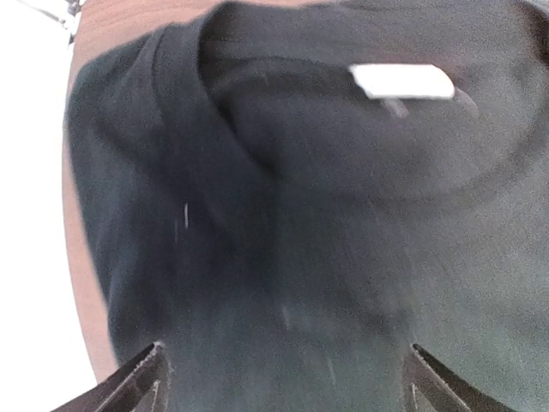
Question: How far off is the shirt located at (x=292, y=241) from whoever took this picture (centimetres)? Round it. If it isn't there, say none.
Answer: Roughly 12 centimetres.

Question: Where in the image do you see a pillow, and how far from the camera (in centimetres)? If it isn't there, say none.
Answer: none

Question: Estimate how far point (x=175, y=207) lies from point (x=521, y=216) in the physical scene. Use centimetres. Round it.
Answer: Roughly 17 centimetres.

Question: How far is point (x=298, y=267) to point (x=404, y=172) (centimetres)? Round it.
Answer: Roughly 6 centimetres.

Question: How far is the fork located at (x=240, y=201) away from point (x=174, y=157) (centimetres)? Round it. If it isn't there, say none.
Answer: none

